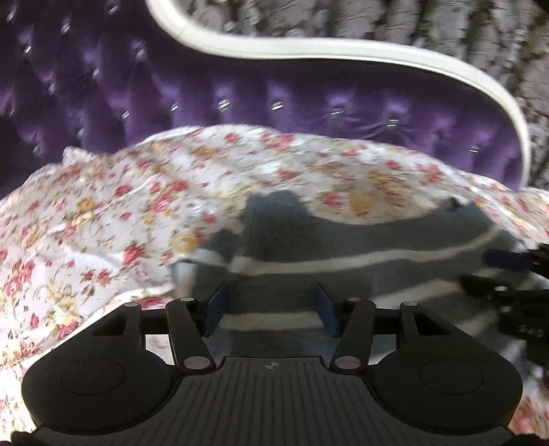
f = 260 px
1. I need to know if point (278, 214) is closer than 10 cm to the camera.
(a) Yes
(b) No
b
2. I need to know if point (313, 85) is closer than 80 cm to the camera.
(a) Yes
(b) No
a
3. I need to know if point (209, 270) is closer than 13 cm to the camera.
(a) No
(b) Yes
a
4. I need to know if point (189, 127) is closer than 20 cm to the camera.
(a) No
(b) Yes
a
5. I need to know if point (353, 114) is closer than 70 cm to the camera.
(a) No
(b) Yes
b
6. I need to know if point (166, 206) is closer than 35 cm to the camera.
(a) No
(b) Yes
b
